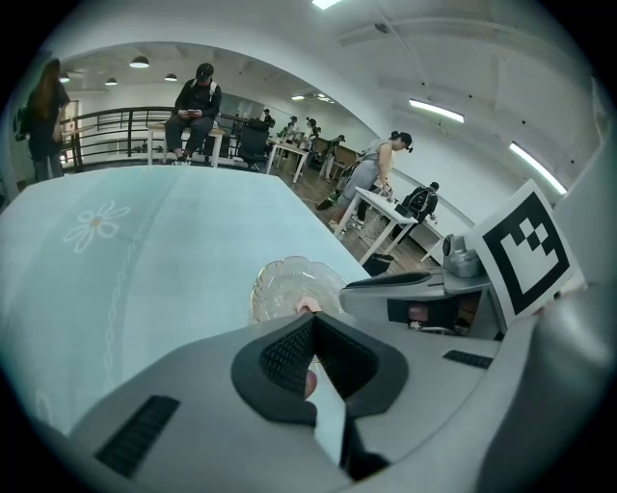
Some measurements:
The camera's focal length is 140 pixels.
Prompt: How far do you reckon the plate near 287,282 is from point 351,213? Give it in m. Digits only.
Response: 1.46

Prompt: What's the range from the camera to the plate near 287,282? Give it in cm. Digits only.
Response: 22

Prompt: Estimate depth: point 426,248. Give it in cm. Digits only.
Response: 314

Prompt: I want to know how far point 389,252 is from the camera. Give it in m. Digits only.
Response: 2.23

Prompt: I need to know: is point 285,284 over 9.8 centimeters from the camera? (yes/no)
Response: yes

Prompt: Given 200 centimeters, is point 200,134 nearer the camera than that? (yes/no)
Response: yes

